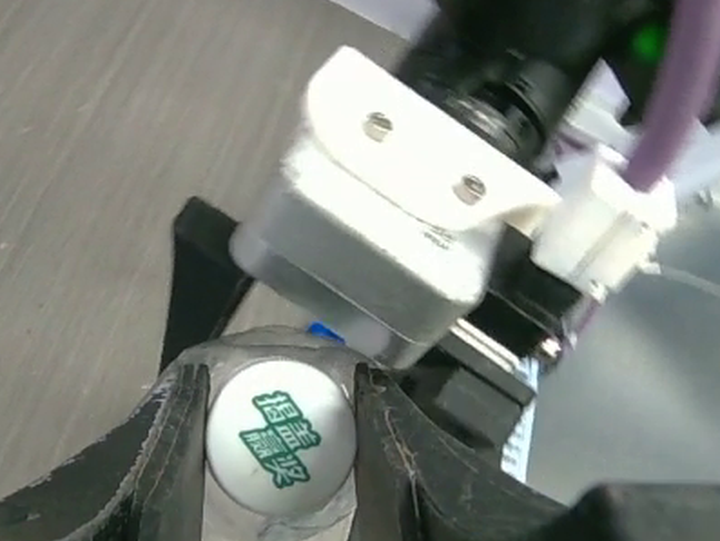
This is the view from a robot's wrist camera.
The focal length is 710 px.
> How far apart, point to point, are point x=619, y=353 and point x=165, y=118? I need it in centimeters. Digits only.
44.1
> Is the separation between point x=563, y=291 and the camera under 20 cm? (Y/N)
Y
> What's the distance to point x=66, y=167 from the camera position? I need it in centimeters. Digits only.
50.3
